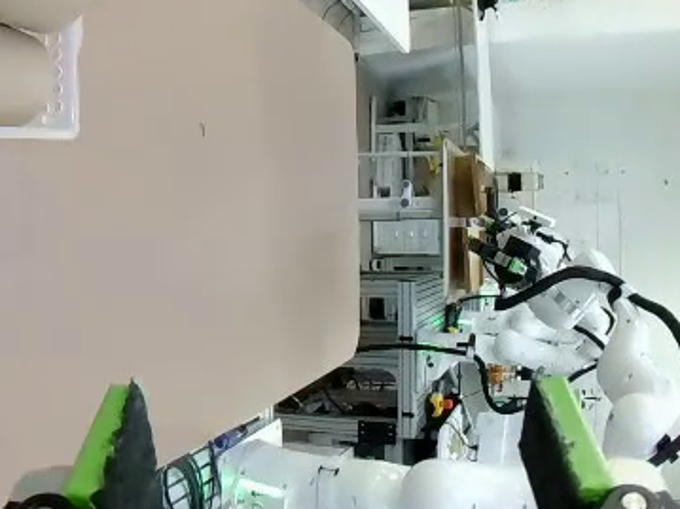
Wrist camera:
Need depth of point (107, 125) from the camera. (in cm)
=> 57.3 cm
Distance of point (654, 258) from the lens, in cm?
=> 451.4 cm
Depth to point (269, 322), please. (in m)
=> 0.894 m
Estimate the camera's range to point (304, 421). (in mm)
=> 2736 mm
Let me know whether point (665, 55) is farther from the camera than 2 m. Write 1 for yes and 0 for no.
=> 1
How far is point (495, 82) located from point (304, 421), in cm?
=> 292.2 cm
